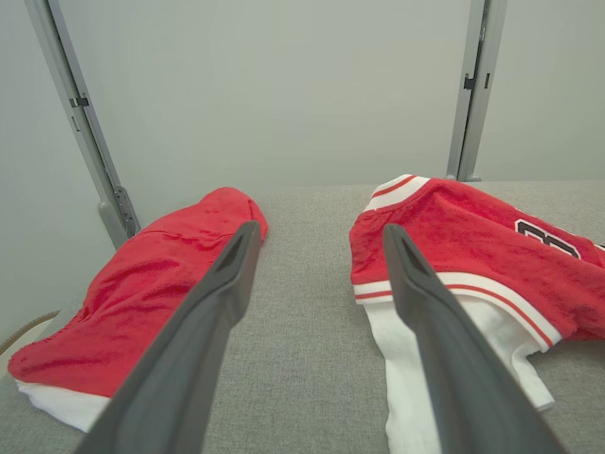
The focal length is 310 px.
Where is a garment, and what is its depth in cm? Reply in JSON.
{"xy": [69, 369], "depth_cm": 22.4}
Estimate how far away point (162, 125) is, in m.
0.83
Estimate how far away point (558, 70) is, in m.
0.71
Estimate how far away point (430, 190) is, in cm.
24.1
